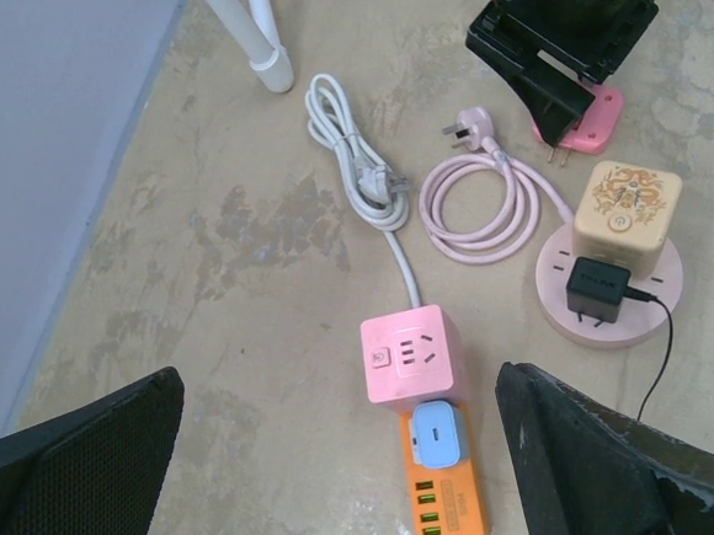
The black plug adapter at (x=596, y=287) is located 24 centimetres from the end effector's fingertips.
